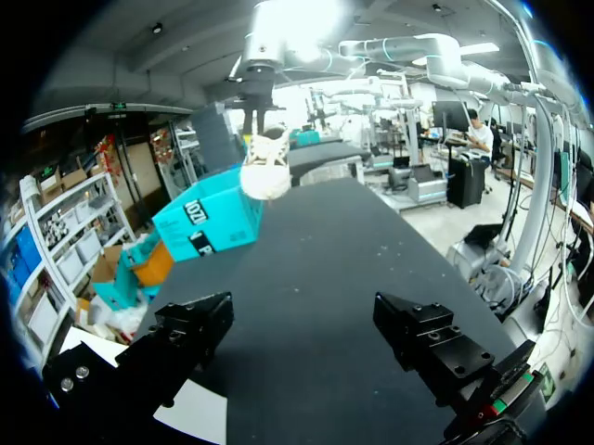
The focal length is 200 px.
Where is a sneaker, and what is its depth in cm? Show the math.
Pixel: (264, 176)
Endpoints: (243, 163), (287, 163)
Span in pixels = 287 - 243 = 44 px
Actual span: about 8.4 cm
Distance from the camera = focal length * actual span / span in pixels = 200 * 8.4 / 44 = 38.2 cm
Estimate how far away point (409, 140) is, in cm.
187.1
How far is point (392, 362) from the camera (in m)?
0.185
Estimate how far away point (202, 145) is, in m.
1.588
